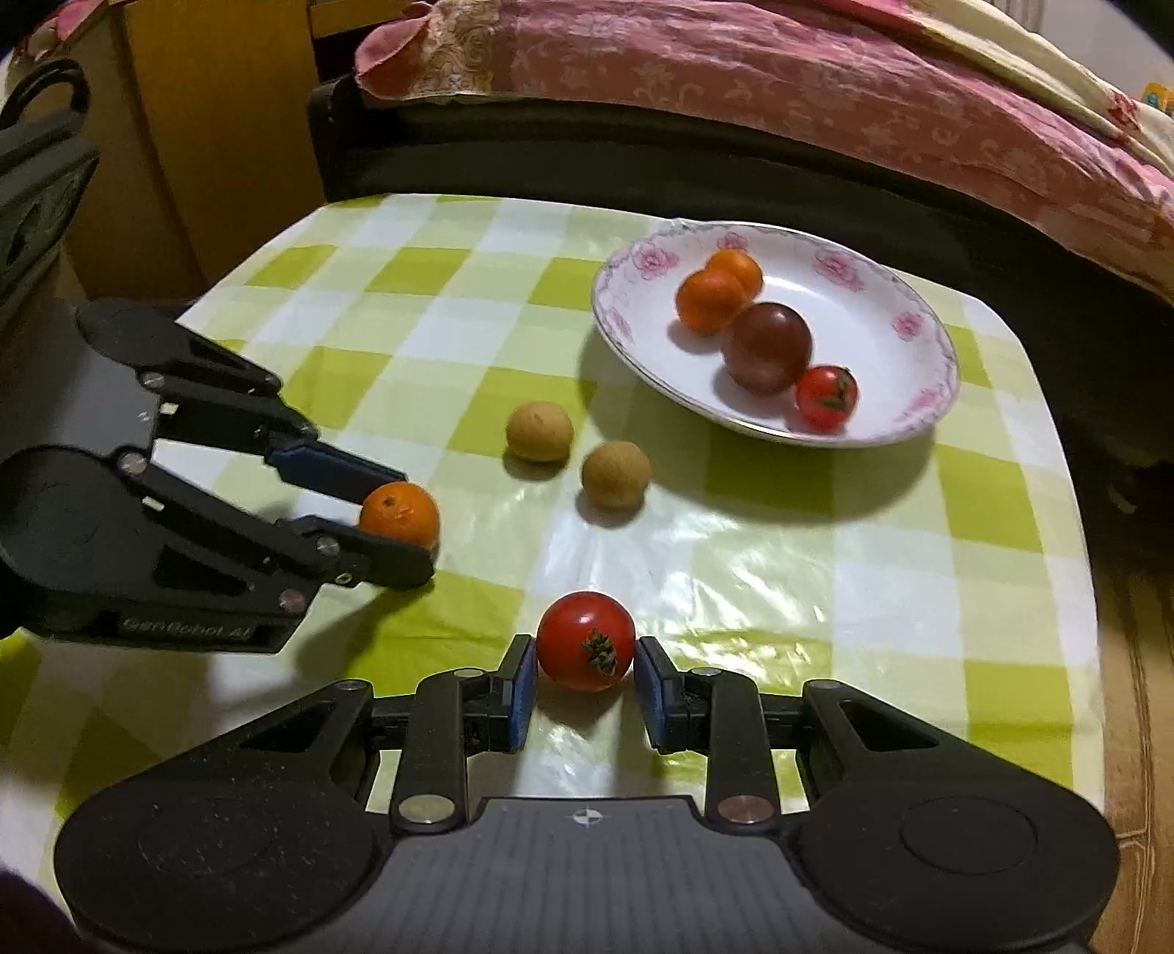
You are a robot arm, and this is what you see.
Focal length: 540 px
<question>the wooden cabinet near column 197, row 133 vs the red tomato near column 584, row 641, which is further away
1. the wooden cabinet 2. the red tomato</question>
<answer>1. the wooden cabinet</answer>
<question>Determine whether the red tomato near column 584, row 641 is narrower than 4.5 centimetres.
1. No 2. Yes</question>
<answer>2. Yes</answer>
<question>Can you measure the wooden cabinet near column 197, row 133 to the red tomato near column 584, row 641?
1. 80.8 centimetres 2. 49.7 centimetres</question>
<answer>1. 80.8 centimetres</answer>
